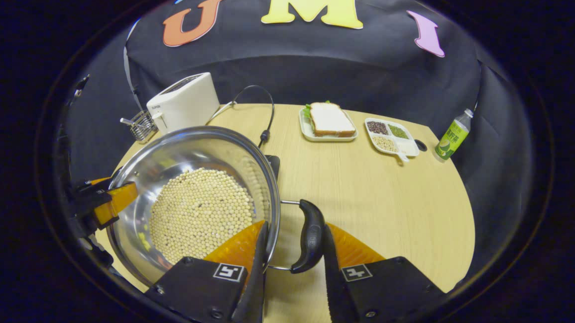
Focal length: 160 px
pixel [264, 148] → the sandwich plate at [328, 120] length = 18.1 centimeters
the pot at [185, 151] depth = 21.8 centimeters
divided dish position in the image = [390, 133]
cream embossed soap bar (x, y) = no cream embossed soap bar in view
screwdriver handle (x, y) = not visible
